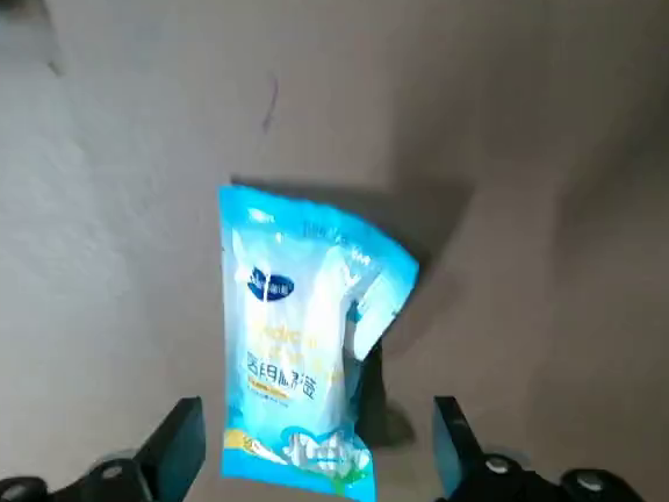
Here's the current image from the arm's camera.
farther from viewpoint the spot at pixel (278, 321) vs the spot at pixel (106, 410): The spot at pixel (106, 410)
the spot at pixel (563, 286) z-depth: 8.1 in
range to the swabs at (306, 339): 8.3 in
